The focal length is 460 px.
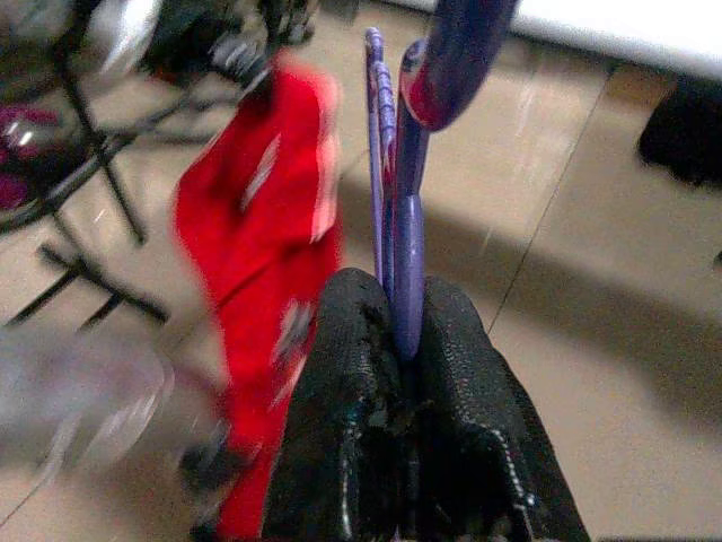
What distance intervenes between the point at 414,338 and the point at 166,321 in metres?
1.03

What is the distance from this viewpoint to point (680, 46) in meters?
0.31

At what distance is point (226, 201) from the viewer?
0.36m

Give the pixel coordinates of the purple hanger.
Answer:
(396, 204)

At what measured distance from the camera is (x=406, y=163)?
0.225 feet

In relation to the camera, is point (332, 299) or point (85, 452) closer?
point (332, 299)

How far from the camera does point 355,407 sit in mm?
58

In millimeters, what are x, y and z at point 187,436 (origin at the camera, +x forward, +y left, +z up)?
(443, 167, -170)

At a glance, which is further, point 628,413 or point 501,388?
point 628,413

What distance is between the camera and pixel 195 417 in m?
0.45

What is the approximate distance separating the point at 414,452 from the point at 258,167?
30.2 cm

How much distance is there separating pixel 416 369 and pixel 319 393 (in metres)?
0.02

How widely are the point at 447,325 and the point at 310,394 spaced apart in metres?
0.02

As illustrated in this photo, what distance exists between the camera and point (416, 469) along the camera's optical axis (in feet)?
0.21

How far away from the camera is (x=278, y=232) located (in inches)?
13.48

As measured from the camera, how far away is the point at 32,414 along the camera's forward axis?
1.051 ft

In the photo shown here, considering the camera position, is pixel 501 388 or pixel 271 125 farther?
pixel 271 125

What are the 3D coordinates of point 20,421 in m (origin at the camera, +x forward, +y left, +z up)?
(0.315, 0.234, -0.111)
